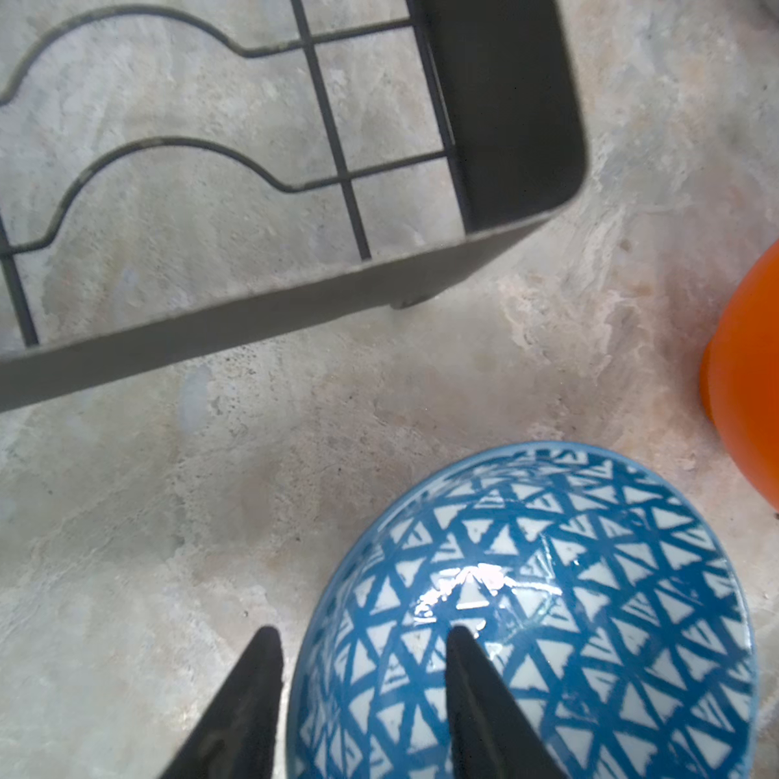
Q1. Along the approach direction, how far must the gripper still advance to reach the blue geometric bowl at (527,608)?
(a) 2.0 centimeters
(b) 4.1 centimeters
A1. b

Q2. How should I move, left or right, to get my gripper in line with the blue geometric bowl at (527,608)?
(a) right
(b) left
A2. a

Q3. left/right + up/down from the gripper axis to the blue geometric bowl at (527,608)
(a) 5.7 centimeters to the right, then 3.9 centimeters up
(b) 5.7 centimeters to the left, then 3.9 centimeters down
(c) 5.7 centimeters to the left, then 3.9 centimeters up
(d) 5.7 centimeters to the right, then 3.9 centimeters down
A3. d

